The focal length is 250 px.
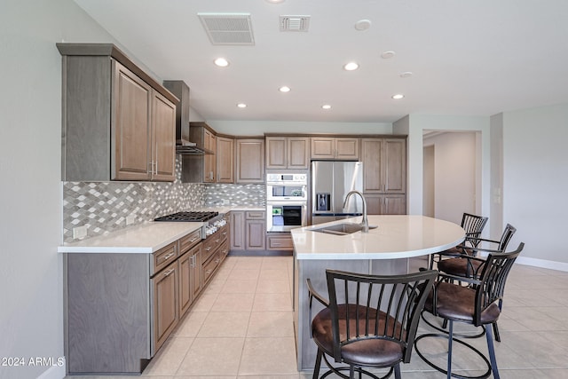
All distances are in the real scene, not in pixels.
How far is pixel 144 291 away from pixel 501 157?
5529mm

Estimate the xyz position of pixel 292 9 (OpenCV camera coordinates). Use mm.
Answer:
(63, -1349, 1861)

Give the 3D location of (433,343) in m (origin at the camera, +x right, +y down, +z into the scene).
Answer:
(1.25, 1.29, 2.08)

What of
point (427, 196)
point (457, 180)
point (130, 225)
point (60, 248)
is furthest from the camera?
point (427, 196)

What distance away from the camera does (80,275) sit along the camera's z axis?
1.70 m

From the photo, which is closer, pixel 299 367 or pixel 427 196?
pixel 299 367

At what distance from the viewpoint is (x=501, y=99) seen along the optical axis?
373cm

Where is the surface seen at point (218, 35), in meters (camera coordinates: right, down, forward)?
(-0.57, -1.33, 2.16)

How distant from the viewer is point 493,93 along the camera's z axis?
11.5 ft

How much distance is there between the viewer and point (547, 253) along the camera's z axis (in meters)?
3.98

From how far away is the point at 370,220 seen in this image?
2930 mm

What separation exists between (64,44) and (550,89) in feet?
17.5

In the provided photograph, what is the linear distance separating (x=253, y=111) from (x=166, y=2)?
2646 millimetres

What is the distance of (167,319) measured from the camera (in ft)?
6.48

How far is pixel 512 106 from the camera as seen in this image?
3996 millimetres

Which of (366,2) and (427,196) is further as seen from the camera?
(427,196)

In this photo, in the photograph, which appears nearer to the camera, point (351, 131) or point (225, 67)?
point (225, 67)

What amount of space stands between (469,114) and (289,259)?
414cm

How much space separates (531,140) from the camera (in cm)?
408

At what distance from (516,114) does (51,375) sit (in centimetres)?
647

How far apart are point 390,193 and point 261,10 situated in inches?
149

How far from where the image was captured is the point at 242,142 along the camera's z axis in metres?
4.72

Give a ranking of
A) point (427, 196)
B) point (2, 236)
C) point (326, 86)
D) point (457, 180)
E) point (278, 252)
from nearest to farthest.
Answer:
point (2, 236) < point (326, 86) < point (278, 252) < point (457, 180) < point (427, 196)
